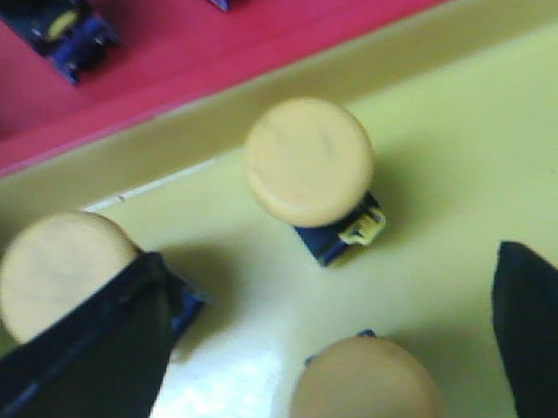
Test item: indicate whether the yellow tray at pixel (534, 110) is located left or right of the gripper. Right.
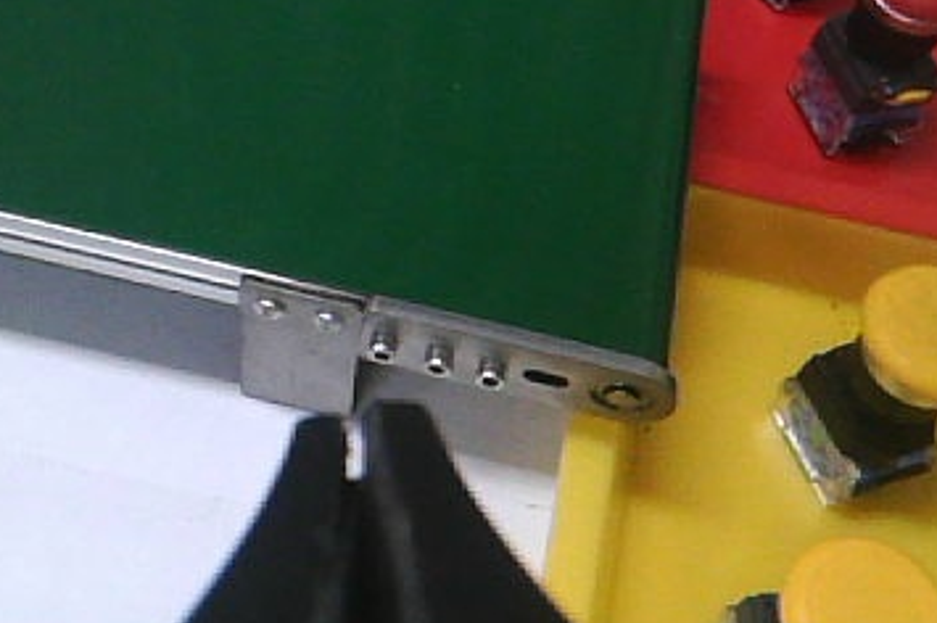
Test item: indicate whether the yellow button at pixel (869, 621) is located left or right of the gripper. Right.
